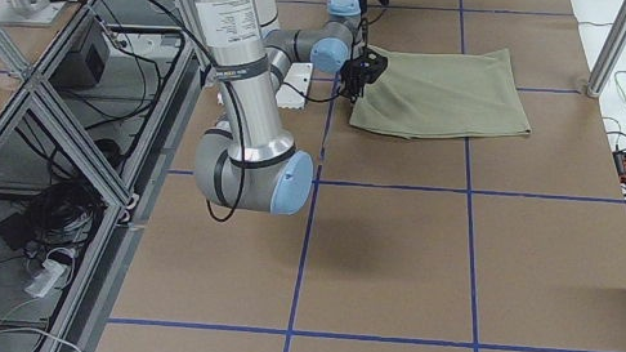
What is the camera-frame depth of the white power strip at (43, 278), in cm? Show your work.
Edges: (29, 294), (57, 263)
True span: about 16.4 cm
Span in the image = sqrt((57 - 29)^2 + (294 - 263)^2) = 42 px
Focal length: about 480 px
Distance from the camera = focal length * true span / span in the image = 480 * 16.4 / 42 = 187.4 cm
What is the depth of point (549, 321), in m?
1.038
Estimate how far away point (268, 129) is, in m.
0.785
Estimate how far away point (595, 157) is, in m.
1.300
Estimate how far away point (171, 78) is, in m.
2.517
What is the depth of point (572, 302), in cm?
106.2
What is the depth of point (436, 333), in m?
1.021
